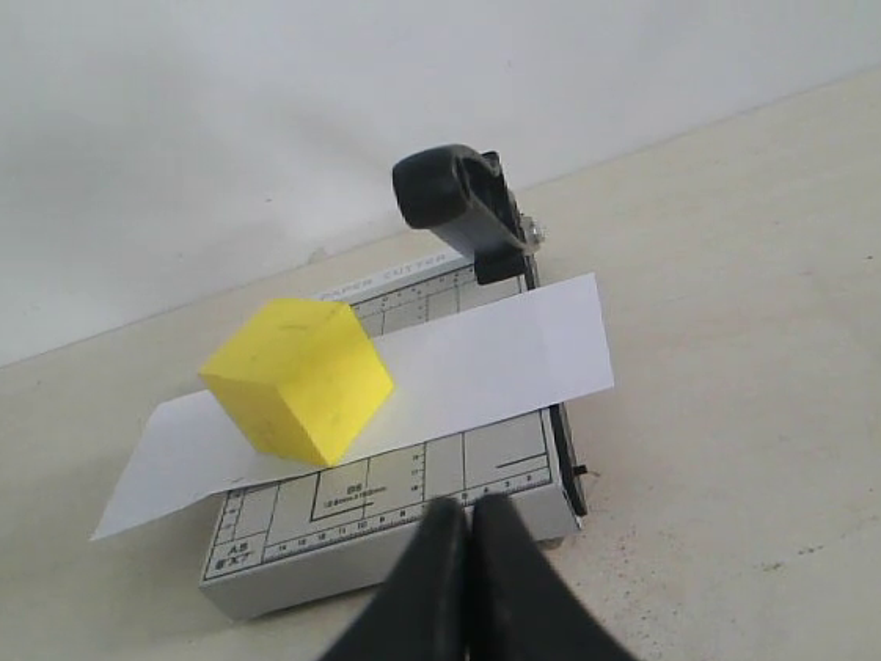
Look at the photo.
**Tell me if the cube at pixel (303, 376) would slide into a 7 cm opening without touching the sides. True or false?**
False

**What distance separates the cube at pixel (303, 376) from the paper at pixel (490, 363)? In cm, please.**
9.9

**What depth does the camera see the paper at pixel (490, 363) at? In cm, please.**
40.7

